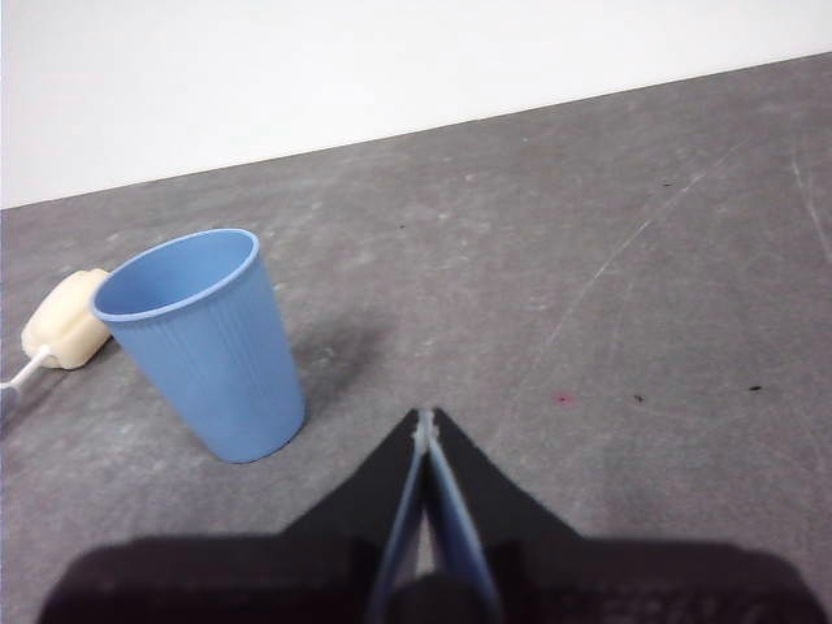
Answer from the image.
Longest side of the cup at (x=206, y=341) — how long? Give it in cm. Roughly is fine.
approximately 12 cm

